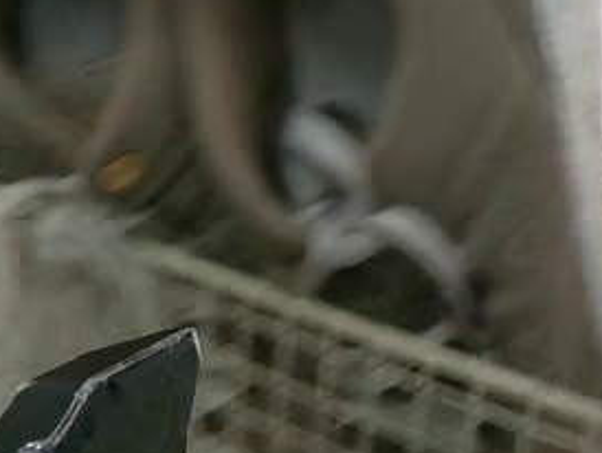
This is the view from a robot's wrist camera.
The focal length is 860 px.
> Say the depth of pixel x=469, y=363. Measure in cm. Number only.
17.3
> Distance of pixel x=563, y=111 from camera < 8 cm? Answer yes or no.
no
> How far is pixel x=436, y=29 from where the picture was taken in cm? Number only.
16.6
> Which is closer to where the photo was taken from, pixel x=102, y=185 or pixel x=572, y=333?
pixel x=572, y=333
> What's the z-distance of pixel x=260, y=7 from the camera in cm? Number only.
19.0
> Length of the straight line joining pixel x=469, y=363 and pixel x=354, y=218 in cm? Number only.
3.8
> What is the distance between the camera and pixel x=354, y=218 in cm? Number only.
17.8
